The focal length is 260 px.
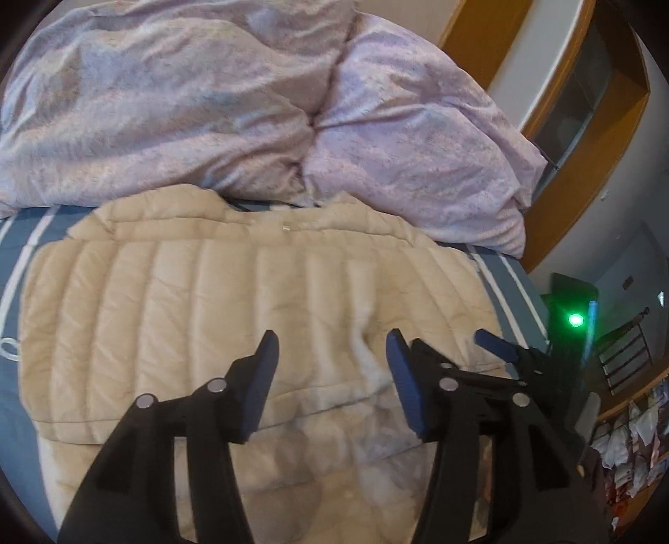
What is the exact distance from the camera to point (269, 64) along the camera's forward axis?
23.7 centimetres

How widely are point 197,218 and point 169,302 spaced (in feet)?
0.33

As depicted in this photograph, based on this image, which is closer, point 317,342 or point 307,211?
point 317,342

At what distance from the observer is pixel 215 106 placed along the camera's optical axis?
24.5 cm

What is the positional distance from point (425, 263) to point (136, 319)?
32.7 cm

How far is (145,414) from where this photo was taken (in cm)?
5.5

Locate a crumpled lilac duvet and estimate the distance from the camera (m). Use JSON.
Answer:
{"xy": [167, 104], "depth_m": 0.216}

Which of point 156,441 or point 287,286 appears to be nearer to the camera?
point 156,441

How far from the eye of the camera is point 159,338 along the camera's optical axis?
163 millimetres

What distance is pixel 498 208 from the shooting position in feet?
1.30

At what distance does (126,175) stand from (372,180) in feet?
1.15

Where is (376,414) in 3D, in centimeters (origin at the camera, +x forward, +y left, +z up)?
(18.7, -3.4, -11.7)

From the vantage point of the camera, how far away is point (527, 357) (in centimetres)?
16.8

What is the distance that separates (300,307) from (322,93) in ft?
1.02

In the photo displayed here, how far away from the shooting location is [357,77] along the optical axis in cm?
28.4

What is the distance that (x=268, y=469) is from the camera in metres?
0.13

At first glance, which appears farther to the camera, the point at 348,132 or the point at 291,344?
the point at 348,132

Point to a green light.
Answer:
(576, 320)

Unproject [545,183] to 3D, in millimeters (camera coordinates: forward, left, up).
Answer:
(1162, -1352, 562)
